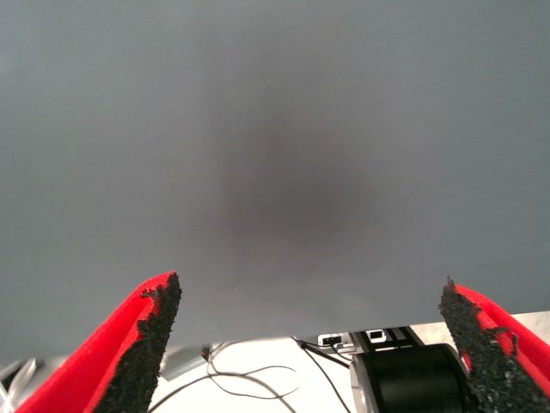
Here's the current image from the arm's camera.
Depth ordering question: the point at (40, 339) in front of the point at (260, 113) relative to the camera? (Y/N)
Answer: N
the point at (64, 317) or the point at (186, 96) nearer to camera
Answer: the point at (186, 96)
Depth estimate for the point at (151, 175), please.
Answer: about 0.24 metres
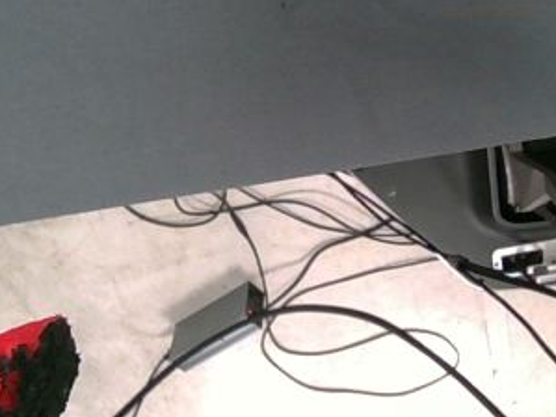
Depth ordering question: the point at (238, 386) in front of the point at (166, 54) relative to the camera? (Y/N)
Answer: N
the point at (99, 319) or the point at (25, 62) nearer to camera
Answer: the point at (25, 62)
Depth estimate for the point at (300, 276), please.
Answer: about 1.54 metres
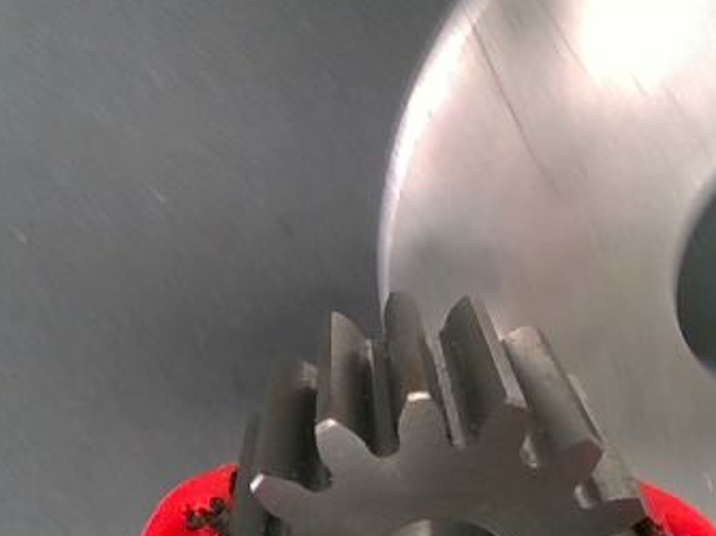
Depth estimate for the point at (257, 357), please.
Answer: about 0.14 metres
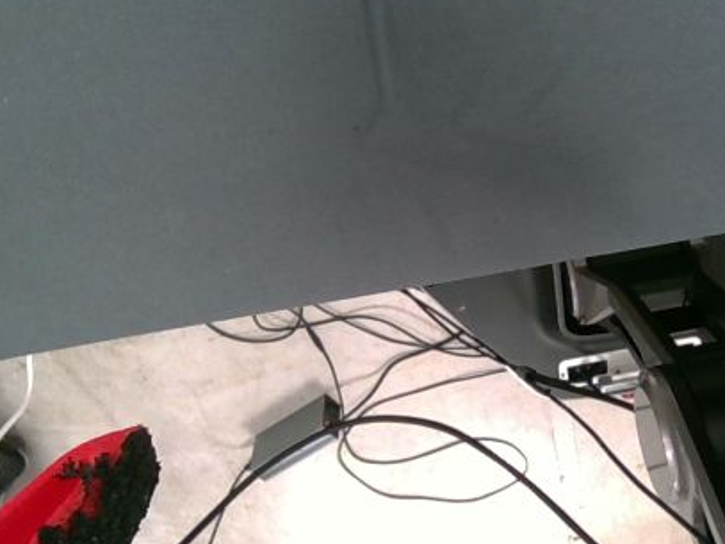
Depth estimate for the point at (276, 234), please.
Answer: about 0.25 metres
